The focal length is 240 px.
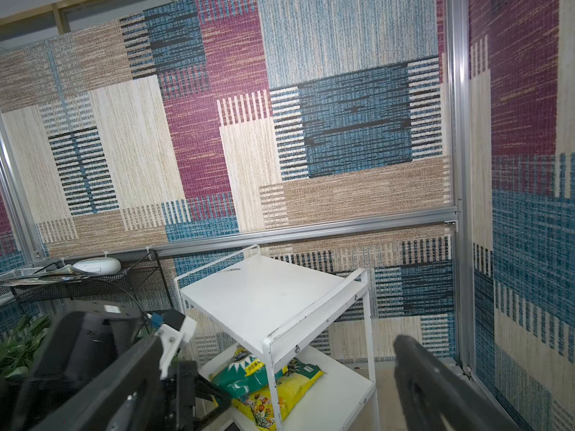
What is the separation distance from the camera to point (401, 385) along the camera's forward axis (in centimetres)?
9.4

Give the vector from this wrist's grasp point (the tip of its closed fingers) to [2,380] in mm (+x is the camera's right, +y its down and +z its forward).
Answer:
(-232, 77, 95)

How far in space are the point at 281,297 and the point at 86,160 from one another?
0.67 m

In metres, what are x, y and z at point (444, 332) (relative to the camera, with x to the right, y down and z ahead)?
(0.437, 0.305, 0.698)

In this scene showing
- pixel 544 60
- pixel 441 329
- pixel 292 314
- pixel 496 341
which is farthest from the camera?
pixel 441 329

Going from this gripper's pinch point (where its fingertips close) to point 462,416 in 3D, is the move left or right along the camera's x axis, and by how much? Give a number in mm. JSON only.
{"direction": "right", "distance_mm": 48}

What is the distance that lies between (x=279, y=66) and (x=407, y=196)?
1.446ft

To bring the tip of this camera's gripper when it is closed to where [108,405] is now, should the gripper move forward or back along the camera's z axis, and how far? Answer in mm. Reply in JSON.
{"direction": "back", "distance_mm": 30}

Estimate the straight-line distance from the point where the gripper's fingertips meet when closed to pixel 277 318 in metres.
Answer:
0.26

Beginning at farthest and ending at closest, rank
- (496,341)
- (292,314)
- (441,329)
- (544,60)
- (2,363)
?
(441,329)
(496,341)
(2,363)
(544,60)
(292,314)

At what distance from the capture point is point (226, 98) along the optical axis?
0.60 metres

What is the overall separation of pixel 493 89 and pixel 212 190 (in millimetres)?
647

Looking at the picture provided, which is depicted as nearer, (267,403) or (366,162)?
(267,403)

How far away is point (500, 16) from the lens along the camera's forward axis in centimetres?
44.3

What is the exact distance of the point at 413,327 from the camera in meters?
0.70

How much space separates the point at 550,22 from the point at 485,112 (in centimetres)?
16.4

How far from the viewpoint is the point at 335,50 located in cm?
57.0

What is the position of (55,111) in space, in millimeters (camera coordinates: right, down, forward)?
(-636, -266, 633)

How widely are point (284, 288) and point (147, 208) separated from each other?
0.49 metres

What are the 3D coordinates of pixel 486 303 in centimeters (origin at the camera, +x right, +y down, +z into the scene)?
(46.7, 19.4, 59.2)

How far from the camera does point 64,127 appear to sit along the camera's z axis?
0.64 metres

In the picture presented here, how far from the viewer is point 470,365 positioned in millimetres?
673

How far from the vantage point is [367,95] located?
58.8 centimetres

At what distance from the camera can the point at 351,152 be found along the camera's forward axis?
618 millimetres

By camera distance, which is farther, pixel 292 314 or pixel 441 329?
pixel 441 329

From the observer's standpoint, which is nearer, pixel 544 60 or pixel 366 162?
pixel 544 60

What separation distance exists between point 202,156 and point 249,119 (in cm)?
15.6
